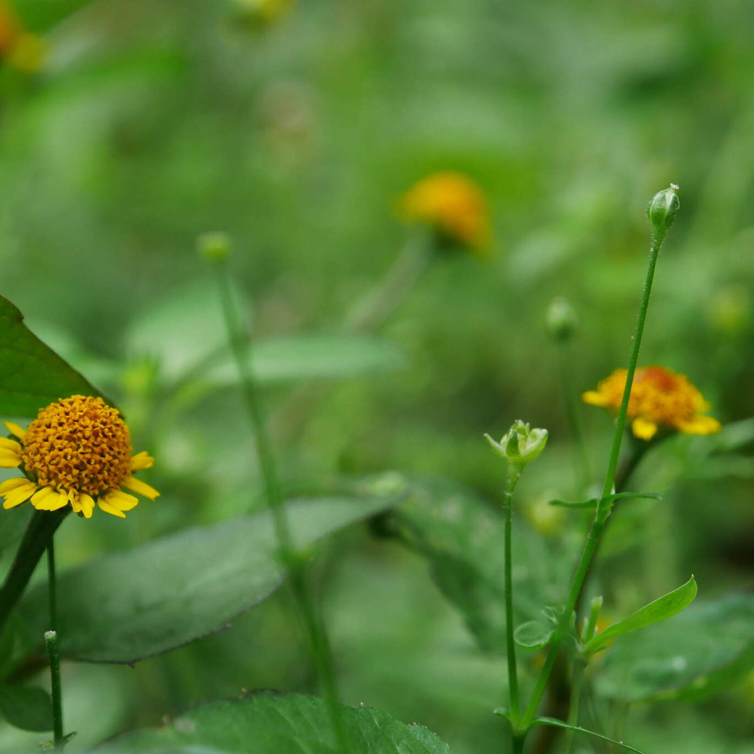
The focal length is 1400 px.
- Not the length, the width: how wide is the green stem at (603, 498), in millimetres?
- 1 mm
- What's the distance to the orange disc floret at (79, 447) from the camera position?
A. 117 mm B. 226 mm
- A.
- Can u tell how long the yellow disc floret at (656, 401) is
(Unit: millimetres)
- 13 mm
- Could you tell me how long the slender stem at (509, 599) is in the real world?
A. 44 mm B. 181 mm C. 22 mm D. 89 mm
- C.
